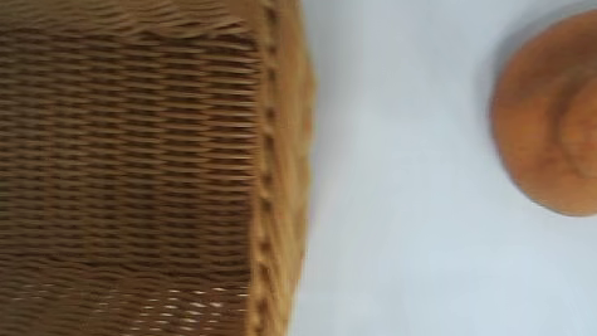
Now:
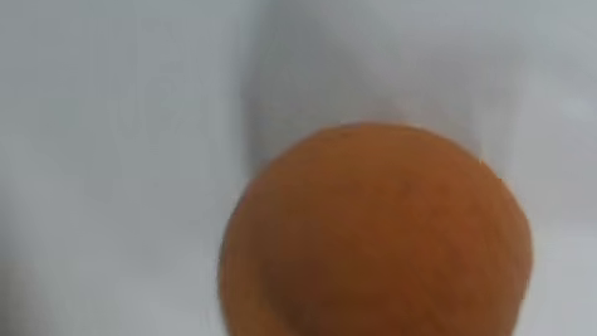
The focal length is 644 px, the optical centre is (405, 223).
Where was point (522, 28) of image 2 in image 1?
out of view
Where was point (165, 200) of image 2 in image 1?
[466, 68]
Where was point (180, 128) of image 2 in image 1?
[491, 25]
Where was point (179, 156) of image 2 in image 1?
[484, 41]
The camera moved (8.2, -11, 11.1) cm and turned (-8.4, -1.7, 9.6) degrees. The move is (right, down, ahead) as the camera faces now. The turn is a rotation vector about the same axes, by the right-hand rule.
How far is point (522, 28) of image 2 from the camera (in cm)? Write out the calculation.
Same point in image 1: out of view, so can't triangulate
Estimated depth ≈ 13.3 cm
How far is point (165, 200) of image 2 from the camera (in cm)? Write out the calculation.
Same point in image 1: (466, 68)
Lens distortion: small
Corrected for the turn = (466, 68) rotated by (8.4, 1.7, -9.6) degrees = (452, -47)
Disparity in x = 452 − 165 = 287 px
Pixels from centre = 452 − 405 = 47 px
Depth = (focal length × move right − pixels from centre × move ahead) ÷ disparity = (644 × 8.2 − 47 × 11.1) ÷ 287 = (5280.8 − 521.7) ÷ 287 = 4759.1 ÷ 287 = 16.6 cm
